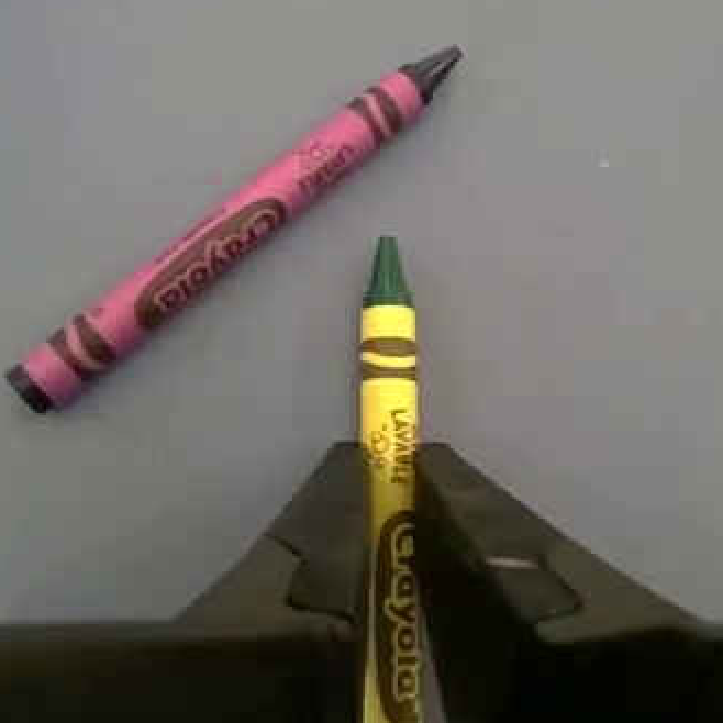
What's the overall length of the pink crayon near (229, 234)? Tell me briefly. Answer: 3.5 inches, roughly.
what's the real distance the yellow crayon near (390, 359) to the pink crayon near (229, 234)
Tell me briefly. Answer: Straight line: 1.2 inches.
